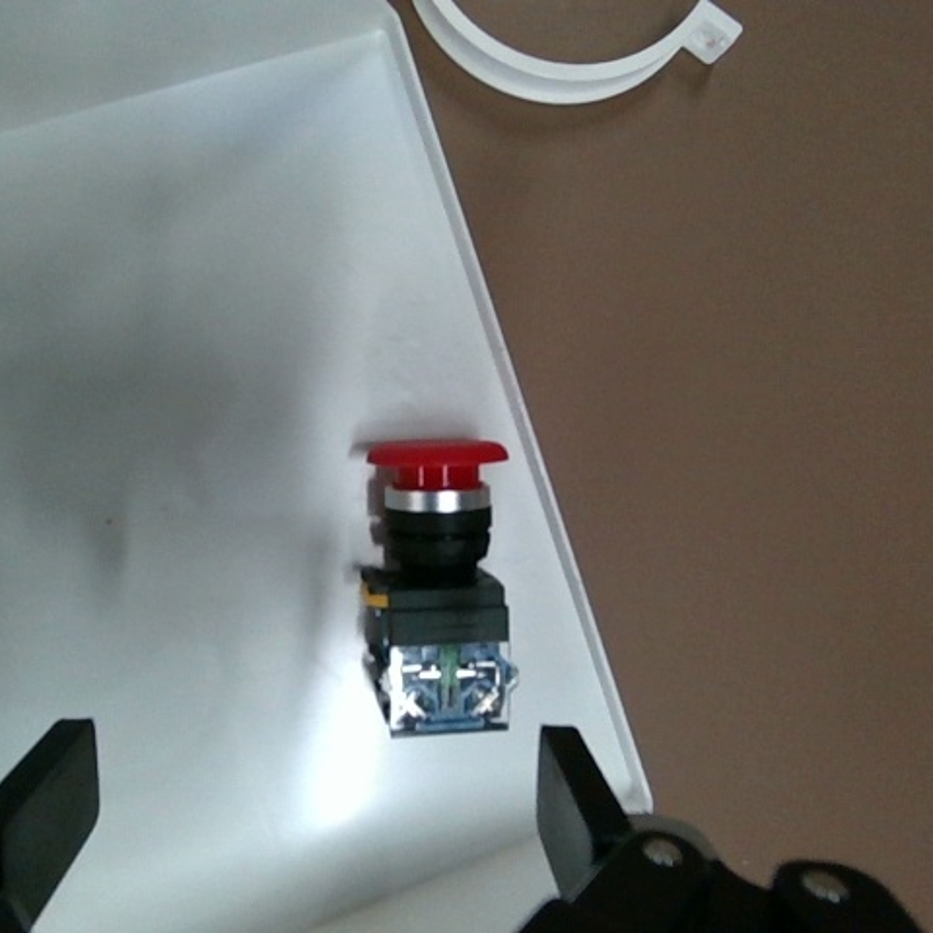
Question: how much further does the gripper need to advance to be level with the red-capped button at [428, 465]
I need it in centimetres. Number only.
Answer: 3.2

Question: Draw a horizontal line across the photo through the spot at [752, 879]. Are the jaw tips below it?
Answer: no

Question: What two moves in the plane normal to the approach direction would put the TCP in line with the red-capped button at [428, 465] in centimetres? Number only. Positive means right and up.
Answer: (2.5, 5.7)

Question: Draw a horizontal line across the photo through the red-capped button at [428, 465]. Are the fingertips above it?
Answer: no

